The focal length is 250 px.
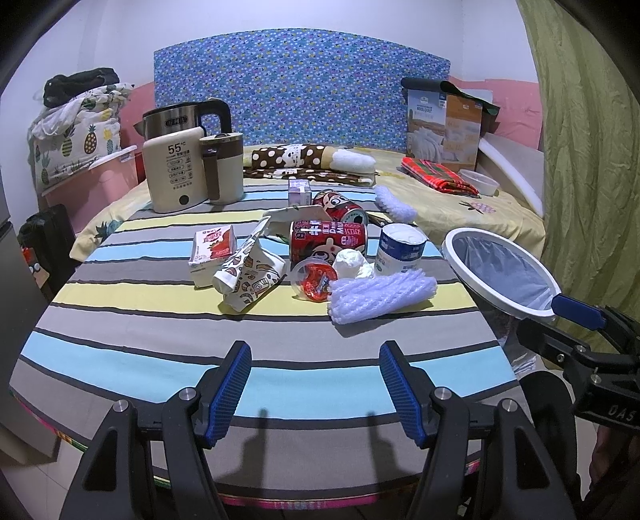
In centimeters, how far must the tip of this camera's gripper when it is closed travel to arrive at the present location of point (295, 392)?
6.1

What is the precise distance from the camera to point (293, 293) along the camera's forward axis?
25.3 centimetres

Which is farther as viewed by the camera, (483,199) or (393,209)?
(483,199)

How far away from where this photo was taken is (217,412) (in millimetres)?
69

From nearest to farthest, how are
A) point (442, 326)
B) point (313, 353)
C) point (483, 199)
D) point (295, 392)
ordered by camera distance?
point (295, 392) → point (313, 353) → point (442, 326) → point (483, 199)

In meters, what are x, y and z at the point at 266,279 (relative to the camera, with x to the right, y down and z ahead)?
(-0.051, -0.001, 0.244)

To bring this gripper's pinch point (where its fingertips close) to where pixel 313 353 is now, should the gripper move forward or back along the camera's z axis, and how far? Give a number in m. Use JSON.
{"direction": "forward", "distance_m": 0.065}

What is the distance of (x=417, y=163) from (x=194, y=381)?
1192 millimetres

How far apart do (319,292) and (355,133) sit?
58.53 inches

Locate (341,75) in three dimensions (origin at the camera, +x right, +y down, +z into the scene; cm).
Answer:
(14.3, -123.7, 110.4)

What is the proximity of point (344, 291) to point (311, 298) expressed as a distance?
4.4cm

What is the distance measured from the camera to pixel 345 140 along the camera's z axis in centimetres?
138.3

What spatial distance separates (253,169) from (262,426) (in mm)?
860

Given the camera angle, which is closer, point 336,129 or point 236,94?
point 236,94

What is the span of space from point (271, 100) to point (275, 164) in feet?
2.48

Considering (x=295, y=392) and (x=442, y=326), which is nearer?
(x=295, y=392)

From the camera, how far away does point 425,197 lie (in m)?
0.77

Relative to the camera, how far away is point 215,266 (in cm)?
24.3

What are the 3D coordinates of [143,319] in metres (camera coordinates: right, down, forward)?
(-0.178, 0.040, 0.205)

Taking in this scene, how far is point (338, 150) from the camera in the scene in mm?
789

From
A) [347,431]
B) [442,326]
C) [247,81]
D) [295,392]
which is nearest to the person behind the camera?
[347,431]

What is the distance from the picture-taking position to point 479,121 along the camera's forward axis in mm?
956

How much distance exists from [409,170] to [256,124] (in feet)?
3.07

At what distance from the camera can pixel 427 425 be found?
0.06 meters

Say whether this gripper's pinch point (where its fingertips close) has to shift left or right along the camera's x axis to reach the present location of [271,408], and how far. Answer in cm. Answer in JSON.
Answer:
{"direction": "left", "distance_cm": 3.2}

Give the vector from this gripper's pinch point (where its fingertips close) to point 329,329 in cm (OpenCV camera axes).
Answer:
(1.1, 0.9, 8.6)

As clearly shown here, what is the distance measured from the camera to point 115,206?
60.2 cm
